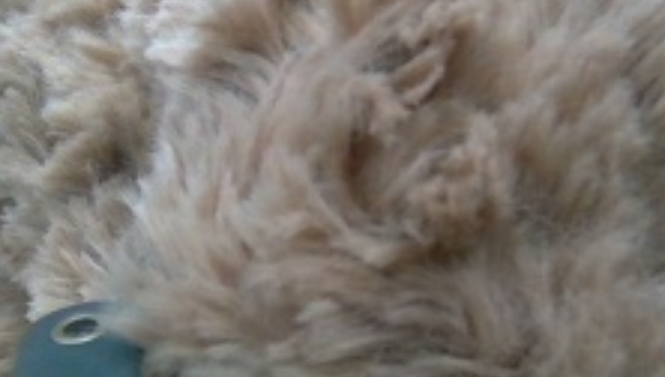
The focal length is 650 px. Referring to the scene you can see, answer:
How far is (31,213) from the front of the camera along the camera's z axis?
0.321 ft

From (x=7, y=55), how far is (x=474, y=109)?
73 mm

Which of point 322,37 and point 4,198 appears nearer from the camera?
point 322,37

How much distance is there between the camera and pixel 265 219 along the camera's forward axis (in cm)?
6.8

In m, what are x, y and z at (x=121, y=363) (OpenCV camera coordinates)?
(-0.021, 0.018, 0.068)

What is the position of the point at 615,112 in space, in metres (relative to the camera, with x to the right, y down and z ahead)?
(0.028, -0.007, 0.062)

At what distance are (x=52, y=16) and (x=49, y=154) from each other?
0.020 metres

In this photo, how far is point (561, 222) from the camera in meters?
0.063

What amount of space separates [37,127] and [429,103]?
0.202ft

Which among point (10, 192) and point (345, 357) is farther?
point (10, 192)

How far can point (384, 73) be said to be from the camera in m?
0.066

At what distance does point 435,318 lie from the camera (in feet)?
0.207

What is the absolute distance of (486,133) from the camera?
0.204 ft

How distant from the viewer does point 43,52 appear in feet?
0.314

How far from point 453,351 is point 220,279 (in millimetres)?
25

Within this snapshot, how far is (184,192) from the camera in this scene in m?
0.074

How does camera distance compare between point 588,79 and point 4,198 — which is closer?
point 588,79

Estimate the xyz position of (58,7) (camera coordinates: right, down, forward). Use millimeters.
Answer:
(-39, -26, 95)

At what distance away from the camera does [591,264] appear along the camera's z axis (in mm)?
63
